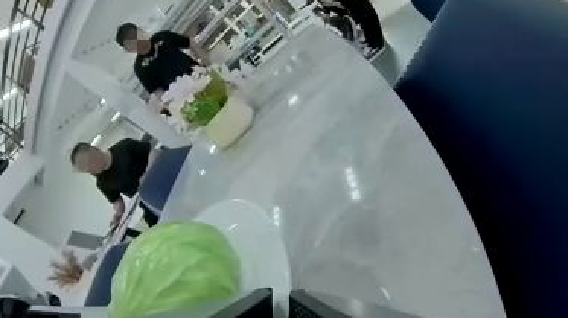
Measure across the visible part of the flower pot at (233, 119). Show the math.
Physical span: about 11.9 cm
Opposite edges: (212, 140), (247, 104)
Span in the image = sqrt((247 - 212)^2 + (140 - 104)^2) = 50 px
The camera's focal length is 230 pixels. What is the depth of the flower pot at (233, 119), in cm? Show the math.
Depth = focal length * physical span / span in the image = 230 * 11.9 / 50 = 54.7 cm
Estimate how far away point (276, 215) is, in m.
0.270
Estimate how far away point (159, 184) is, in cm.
81.7
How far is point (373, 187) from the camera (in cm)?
19.9
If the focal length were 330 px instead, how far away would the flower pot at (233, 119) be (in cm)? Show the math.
Depth = focal length * physical span / span in the image = 330 * 11.9 / 50 = 78.5 cm
